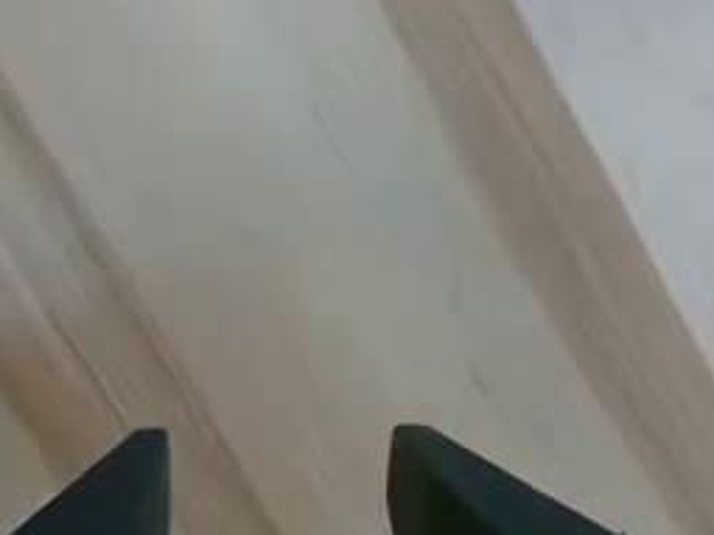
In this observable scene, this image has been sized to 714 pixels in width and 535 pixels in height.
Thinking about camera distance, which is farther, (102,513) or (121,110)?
(121,110)

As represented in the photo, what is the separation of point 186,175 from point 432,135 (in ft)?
0.131

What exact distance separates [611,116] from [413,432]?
7.4 cm

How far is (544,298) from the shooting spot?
0.500ft

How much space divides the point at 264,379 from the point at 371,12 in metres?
0.061

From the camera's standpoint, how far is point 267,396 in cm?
14.4

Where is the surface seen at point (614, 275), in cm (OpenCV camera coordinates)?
(4.1, 0.2, 15.5)

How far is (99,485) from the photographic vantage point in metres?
0.083

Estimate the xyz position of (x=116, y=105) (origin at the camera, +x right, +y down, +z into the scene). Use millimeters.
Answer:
(-38, -26, 142)

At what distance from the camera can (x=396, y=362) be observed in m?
0.147

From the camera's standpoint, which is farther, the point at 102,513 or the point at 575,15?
the point at 575,15

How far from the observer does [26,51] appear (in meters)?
0.140

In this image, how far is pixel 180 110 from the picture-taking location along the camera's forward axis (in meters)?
0.143

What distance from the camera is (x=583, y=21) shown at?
15.6 centimetres

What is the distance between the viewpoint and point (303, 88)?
147 millimetres

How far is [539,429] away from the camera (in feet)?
0.496

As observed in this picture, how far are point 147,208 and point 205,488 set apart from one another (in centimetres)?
4.6

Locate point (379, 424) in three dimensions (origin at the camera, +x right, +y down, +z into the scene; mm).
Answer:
(3, 25, 146)

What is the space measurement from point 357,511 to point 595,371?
0.146ft

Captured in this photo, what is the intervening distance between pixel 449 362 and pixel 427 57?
0.049 metres

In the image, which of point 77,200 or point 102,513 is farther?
point 77,200
